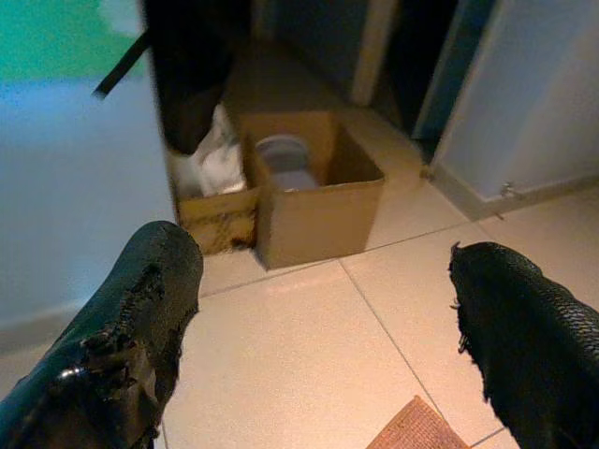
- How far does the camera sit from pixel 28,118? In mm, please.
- 554 millimeters.
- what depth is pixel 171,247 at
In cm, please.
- 8.5 centimeters.
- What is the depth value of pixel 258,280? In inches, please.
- 39.7 inches.
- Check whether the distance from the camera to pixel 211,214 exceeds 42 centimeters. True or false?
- True.
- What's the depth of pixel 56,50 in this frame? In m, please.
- 0.505 meters.
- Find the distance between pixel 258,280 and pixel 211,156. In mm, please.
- 343 millimeters.
